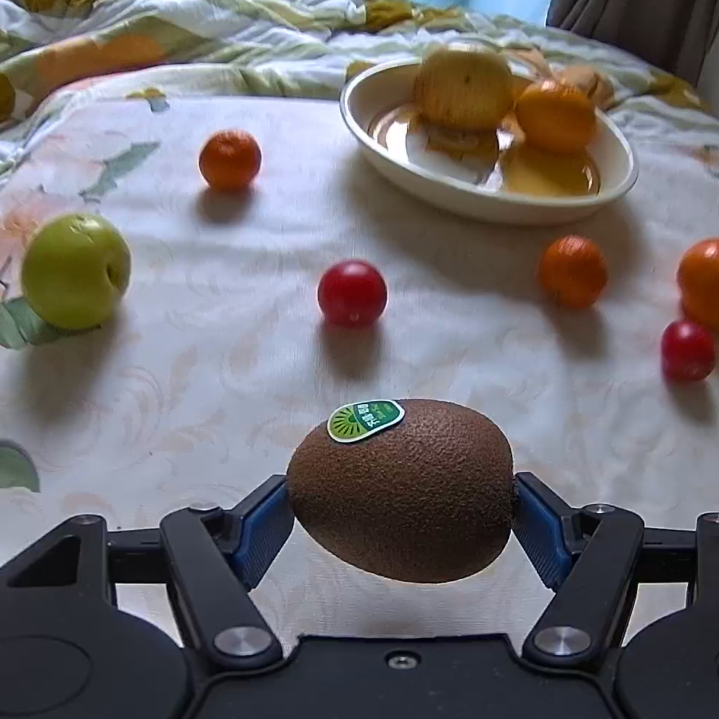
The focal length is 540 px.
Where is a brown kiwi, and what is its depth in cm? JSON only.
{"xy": [416, 502], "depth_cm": 12.0}
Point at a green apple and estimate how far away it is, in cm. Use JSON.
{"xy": [77, 266], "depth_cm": 19.7}
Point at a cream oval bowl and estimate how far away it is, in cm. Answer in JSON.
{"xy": [384, 86], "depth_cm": 35.6}
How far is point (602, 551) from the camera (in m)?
0.084
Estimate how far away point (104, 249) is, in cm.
20.7
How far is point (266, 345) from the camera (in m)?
0.233
